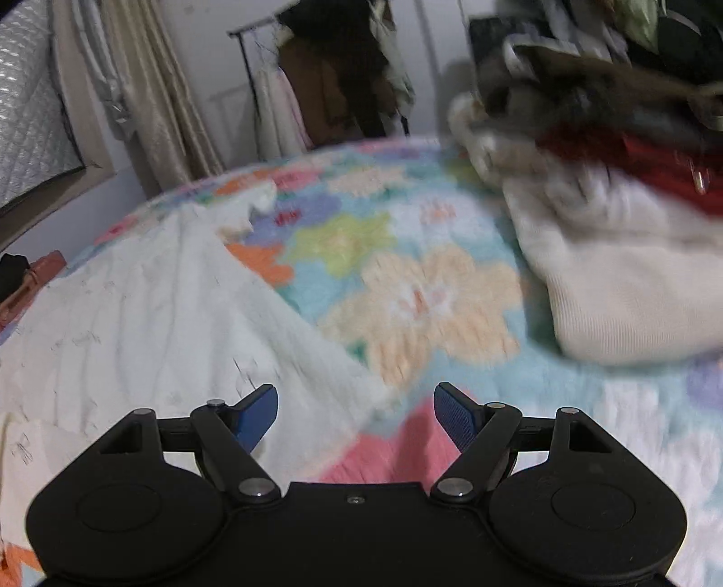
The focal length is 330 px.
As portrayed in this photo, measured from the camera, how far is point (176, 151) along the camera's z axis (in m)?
1.144

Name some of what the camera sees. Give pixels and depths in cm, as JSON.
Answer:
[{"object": "cream knit", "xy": [623, 280], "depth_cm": 17.9}, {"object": "clothes rack", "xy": [334, 76], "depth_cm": 92.4}, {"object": "bedspread", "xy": [406, 293], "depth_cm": 26.8}]

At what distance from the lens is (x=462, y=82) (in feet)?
3.604

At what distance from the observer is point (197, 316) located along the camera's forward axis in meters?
0.302

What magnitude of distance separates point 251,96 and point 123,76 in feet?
2.021

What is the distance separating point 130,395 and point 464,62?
4.959 ft

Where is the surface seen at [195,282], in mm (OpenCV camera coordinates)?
(-180, -36, 352)

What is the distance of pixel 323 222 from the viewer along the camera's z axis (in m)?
0.415

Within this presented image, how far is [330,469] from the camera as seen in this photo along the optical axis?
16.2cm

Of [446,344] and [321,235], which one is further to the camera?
[321,235]

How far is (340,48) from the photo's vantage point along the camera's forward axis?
84.4 centimetres

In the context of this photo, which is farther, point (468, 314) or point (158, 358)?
point (158, 358)

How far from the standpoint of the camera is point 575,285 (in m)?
0.191

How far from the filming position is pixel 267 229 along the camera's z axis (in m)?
0.437

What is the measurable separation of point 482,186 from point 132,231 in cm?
77.7

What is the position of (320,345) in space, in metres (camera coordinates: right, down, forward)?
(-0.024, 0.022, 0.240)

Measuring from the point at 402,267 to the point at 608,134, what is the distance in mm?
228

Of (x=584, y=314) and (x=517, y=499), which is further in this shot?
(x=584, y=314)
